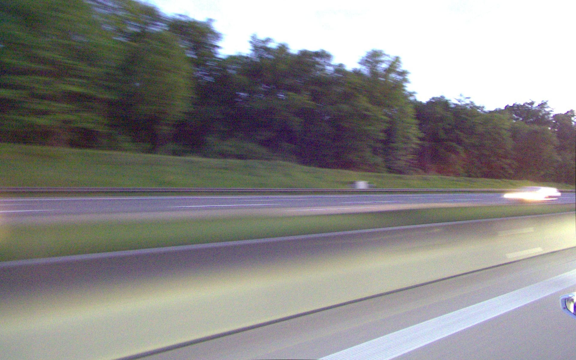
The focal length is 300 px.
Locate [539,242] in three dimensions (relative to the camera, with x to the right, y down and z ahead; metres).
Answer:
(5.67, 1.32, 6.71)

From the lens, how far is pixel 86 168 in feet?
85.5

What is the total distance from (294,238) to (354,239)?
912 mm

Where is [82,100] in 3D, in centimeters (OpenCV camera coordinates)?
(-2805, -1067, 3997)

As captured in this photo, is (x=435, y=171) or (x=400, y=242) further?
(x=435, y=171)

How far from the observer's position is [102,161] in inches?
1109

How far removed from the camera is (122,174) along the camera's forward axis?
26.6m

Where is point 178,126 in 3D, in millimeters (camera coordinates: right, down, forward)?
(-17471, -8380, 46261)

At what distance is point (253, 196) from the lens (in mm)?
27211

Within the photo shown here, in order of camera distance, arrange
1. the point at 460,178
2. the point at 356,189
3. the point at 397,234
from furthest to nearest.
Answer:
the point at 460,178 → the point at 356,189 → the point at 397,234

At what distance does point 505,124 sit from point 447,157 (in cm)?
1811

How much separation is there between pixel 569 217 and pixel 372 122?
41108 millimetres

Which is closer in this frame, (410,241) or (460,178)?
(410,241)

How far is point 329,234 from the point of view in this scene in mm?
3905

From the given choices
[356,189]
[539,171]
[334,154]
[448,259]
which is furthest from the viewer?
[539,171]

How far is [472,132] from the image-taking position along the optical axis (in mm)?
71593

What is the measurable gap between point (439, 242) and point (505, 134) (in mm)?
82566

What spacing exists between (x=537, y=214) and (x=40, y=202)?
22.8 meters

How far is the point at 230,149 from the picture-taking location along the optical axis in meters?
40.8

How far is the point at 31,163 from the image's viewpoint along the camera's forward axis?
2460 cm

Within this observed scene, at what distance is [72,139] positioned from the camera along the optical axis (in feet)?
135

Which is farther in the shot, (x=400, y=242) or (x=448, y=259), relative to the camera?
(x=448, y=259)

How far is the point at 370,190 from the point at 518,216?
32.2 metres
